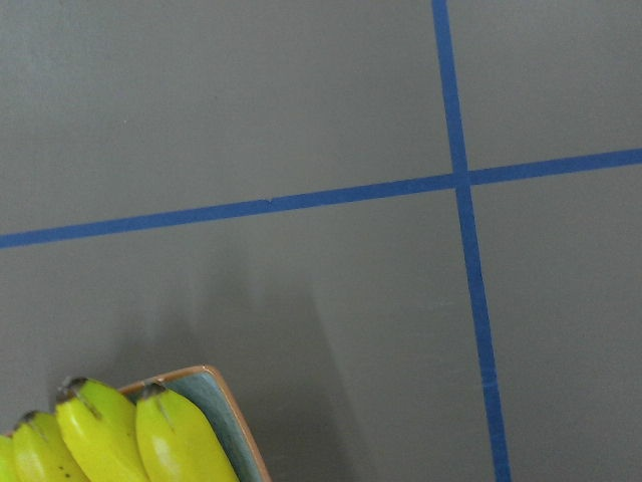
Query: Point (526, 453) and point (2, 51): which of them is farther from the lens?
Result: point (2, 51)
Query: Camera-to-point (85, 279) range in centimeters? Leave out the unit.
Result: 35.5
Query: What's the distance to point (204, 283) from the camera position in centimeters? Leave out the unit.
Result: 34.6
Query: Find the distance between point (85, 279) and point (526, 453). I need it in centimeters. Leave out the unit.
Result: 34.2
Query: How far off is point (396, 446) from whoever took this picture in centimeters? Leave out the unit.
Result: 32.7
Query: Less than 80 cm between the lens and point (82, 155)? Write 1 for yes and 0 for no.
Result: 1
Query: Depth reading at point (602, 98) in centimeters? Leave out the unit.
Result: 32.3
